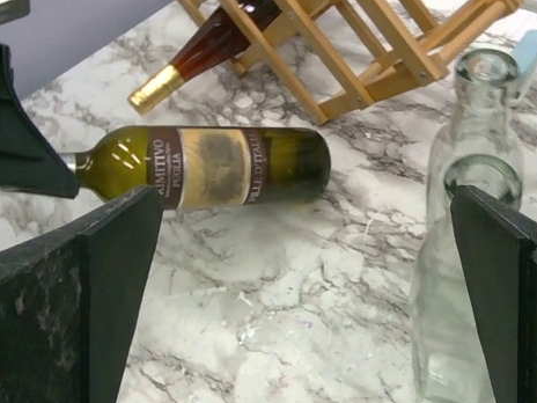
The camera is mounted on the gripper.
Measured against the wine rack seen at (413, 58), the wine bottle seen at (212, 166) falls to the left in the image.
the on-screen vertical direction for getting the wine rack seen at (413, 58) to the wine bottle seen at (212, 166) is down
